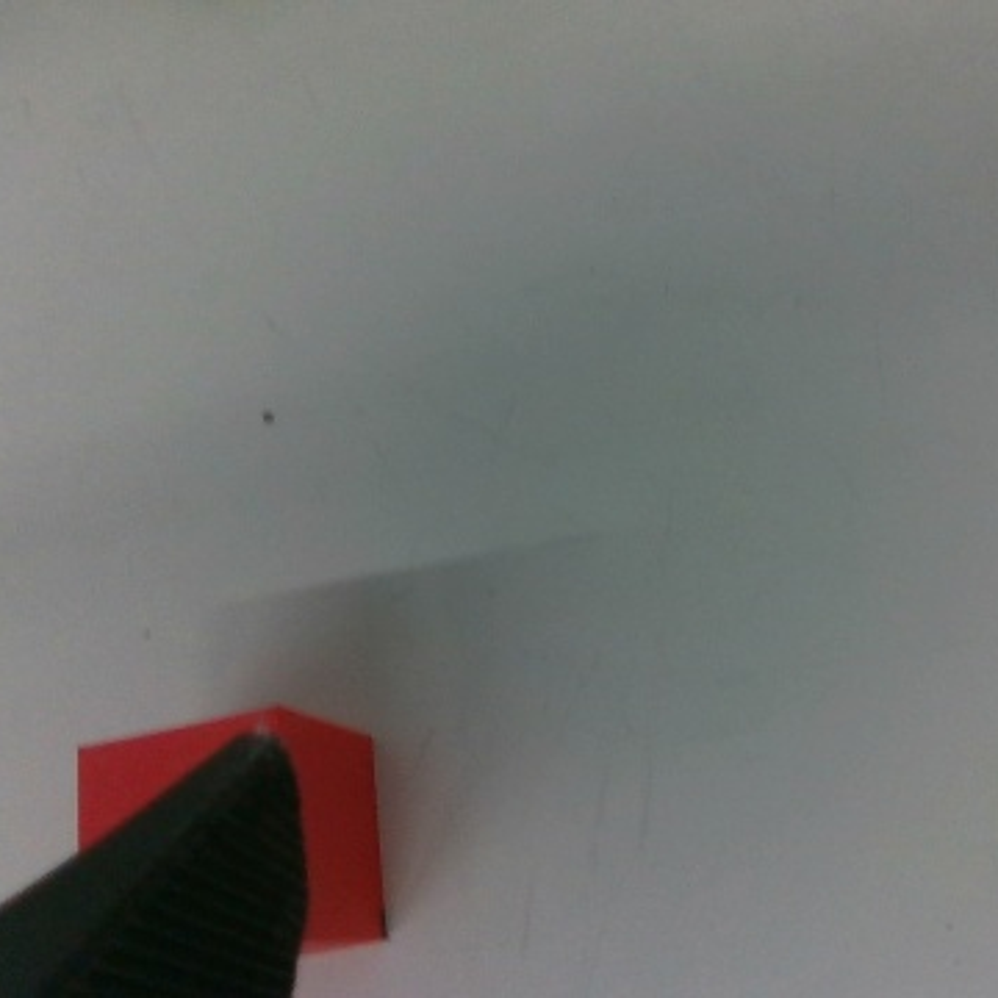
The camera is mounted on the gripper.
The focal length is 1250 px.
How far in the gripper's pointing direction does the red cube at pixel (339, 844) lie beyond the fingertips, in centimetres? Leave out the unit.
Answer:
14.2
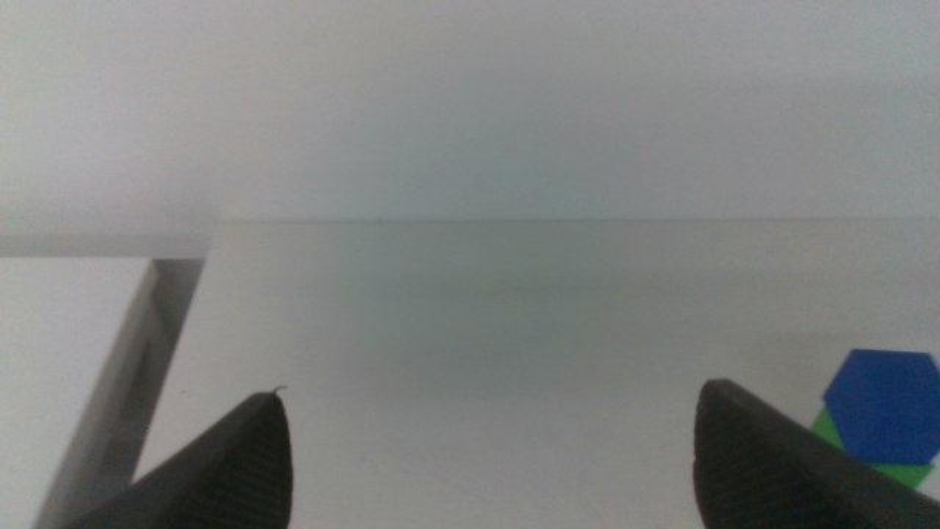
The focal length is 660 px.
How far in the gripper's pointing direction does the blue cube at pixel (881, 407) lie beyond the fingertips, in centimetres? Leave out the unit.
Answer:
22.5
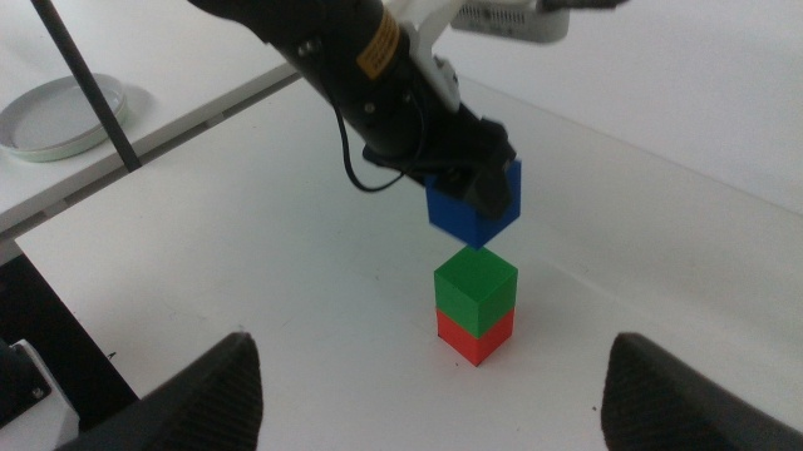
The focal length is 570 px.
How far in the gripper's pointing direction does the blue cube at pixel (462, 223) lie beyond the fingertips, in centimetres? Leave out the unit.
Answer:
27.0
